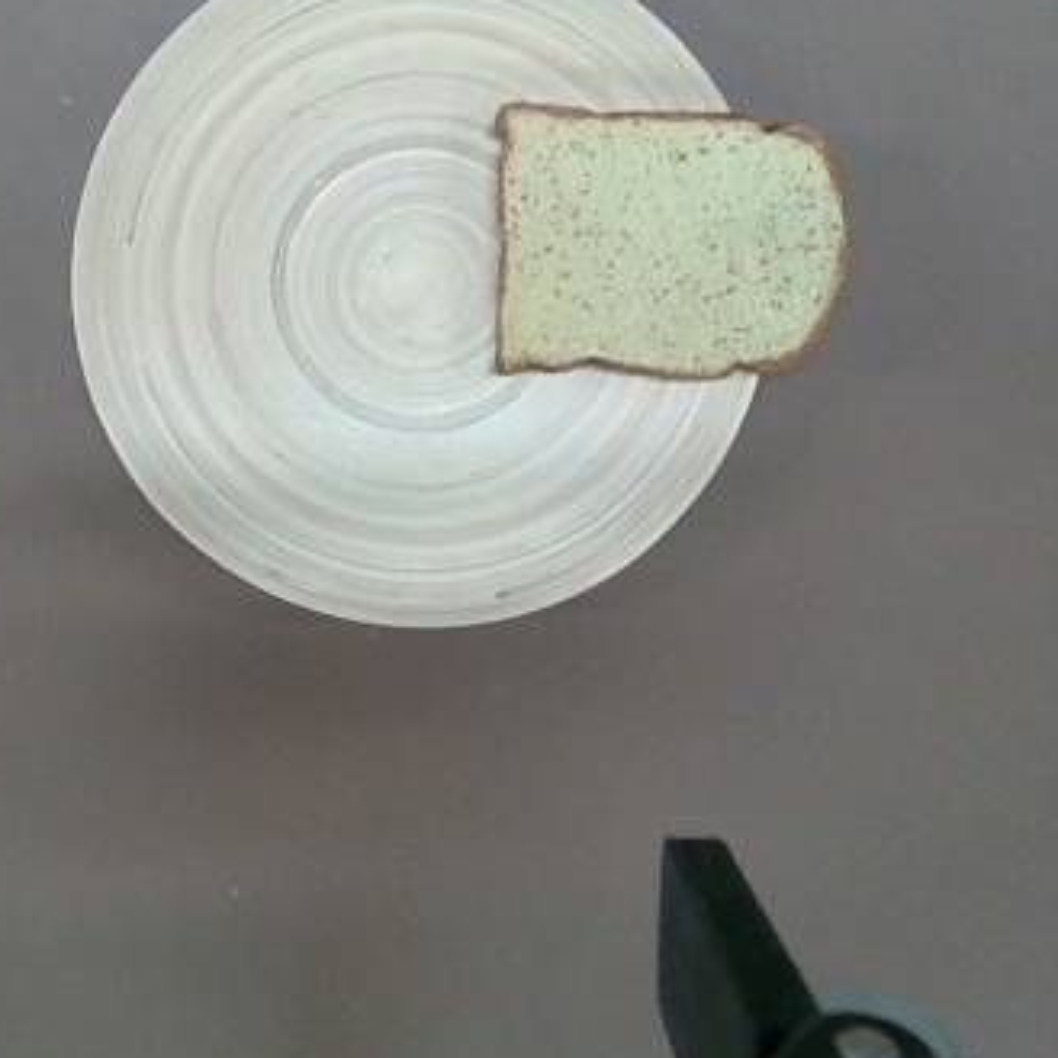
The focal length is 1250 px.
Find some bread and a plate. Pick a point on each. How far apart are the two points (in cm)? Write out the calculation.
Bread: at (670, 239), depth ≈ 51.3 cm
Plate: at (284, 233), depth ≈ 55.3 cm
Difference across the image ≈ 16.2 cm
Depth difference = 55.3 - 51.3 = 4.0 cm
Straight-line distance = √(difference across the image² + depth difference²) = √(16.2² + 4.0²) = 16.7 cm
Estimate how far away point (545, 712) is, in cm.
60.0
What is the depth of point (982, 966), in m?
0.620
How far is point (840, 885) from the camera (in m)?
0.613
